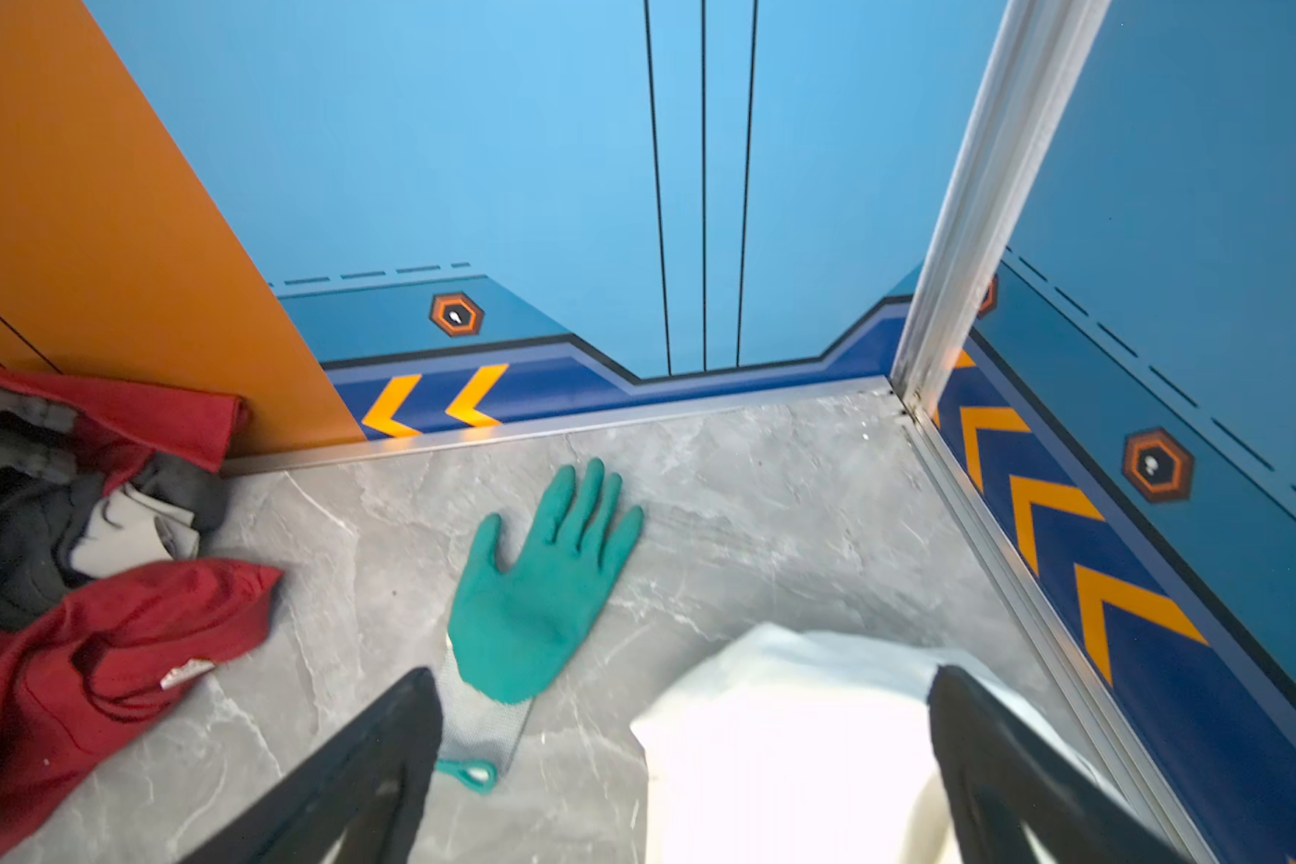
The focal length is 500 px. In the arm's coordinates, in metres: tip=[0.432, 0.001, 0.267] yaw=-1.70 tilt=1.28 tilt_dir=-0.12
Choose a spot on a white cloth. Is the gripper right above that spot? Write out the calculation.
White cloth: at (785, 739)
Going straight down, the gripper lands at: (696, 846)
Gap right in the image ≈ 0.041 m
Gap up in the image ≈ 0.029 m
Image right, in the arm's axes = (cos(yaw), sin(yaw)) = (cos(-1.70), sin(-1.70)) = (-0.129, -0.992)
Image up, in the arm's axes = (-sin(yaw), cos(yaw)) = (0.992, -0.129)
Move = gap right × image right + gap up × image up = 0.041 × (-0.129, -0.992) + 0.029 × (0.992, -0.129) = (0.023, -0.044) m
Target = tip + move = (0.432, 0.001) + (0.023, -0.044) = (0.455, -0.043) m
Distance to move = √(0.023² + (-0.044)²) = 0.050 m
Lined up (within 0.02 m)? 0.050 ≥ 0.02, so no
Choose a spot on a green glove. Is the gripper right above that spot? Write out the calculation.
Green glove: at (525, 613)
Going straight down, the gripper lands at: (696, 846)
Gap right in the image ≈ -0.117 m
Gap up in the image ≈ 0.126 m
Image right, in the arm's axes = (cos(yaw), sin(yaw)) = (cos(-1.70), sin(-1.70)) = (-0.129, -0.992)
Image up, in the arm's axes = (-sin(yaw), cos(yaw)) = (0.992, -0.129)
Move = gap right × image right + gap up × image up = -0.117 × (-0.129, -0.992) + 0.126 × (0.992, -0.129) = (0.140, 0.100) m
Target = tip + move = (0.432, 0.001) + (0.140, 0.100) = (0.572, 0.101) m
Distance to move = √(0.140² + 0.100²) = 0.172 m
Lined up (within 0.02 m)? 0.172 ≥ 0.02, so no
